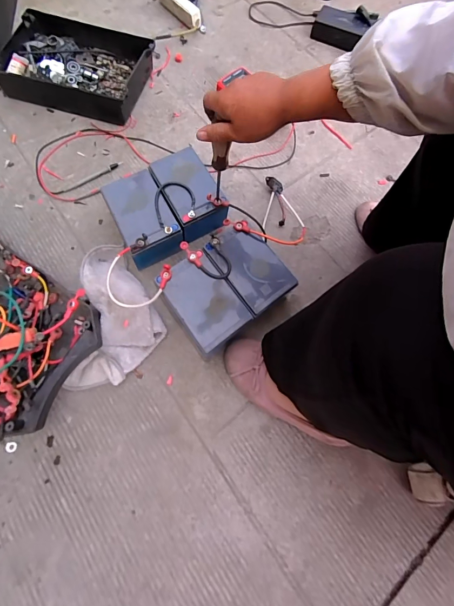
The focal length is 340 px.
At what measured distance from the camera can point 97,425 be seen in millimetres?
613

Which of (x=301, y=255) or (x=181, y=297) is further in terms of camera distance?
(x=301, y=255)

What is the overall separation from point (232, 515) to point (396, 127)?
1.885 feet

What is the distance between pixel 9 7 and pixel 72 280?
0.827 m

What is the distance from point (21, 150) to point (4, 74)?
170 millimetres

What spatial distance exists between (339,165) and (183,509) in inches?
28.43

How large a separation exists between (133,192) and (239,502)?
0.534 metres

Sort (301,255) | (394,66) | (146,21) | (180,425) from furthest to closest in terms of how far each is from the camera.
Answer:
(146,21) → (301,255) → (180,425) → (394,66)

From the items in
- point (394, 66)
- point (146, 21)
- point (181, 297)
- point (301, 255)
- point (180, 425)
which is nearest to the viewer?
point (394, 66)

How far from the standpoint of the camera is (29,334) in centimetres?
53.9

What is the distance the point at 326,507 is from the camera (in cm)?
60.9

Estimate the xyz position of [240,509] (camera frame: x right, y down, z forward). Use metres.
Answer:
(0.017, 0.289, 0.599)

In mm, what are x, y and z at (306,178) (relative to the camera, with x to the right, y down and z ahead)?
(181, -295, 737)

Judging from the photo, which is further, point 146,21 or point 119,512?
point 146,21

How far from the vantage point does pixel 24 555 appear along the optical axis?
22.65 inches

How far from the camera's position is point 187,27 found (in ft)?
2.643

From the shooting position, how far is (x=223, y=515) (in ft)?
1.959

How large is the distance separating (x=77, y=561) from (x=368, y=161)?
35.29 inches

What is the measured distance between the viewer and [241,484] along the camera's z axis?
0.605 m

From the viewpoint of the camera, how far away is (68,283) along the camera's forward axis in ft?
2.146

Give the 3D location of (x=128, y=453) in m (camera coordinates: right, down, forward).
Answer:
(-0.159, 0.220, 0.607)

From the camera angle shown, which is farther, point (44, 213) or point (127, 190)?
point (44, 213)

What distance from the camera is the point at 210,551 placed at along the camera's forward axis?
0.588 meters
